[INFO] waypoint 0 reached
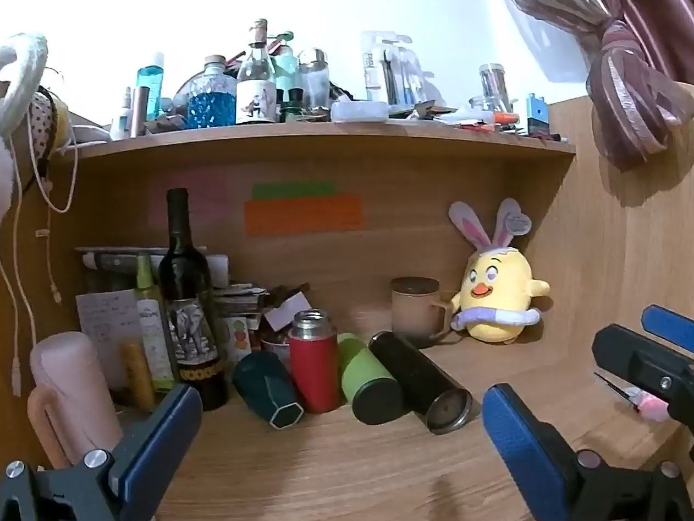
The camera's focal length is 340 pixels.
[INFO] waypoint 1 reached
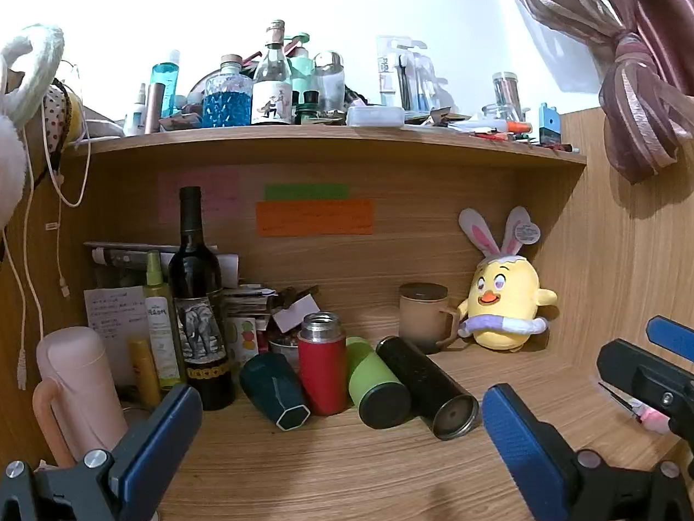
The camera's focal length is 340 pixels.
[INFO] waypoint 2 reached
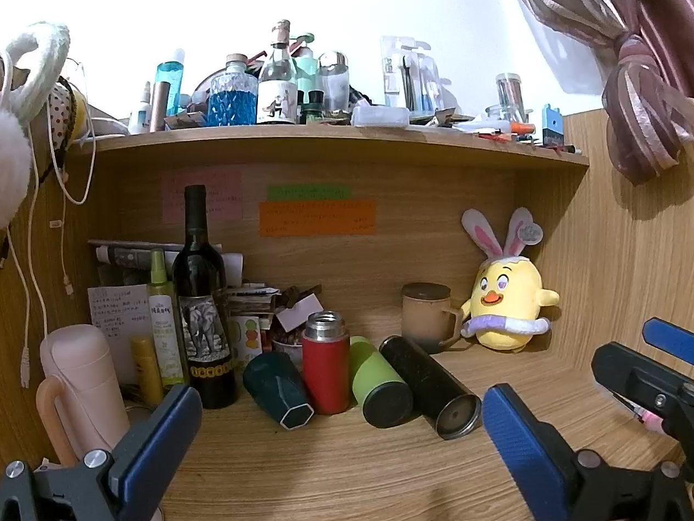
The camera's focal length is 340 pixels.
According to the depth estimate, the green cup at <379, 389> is 37.9 centimetres from the camera.
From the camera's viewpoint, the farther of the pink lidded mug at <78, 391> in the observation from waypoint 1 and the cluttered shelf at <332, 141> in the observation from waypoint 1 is the cluttered shelf.
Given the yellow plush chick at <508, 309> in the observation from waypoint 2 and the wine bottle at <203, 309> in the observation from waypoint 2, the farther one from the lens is the yellow plush chick.
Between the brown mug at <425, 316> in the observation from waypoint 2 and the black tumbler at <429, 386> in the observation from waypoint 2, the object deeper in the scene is the brown mug.
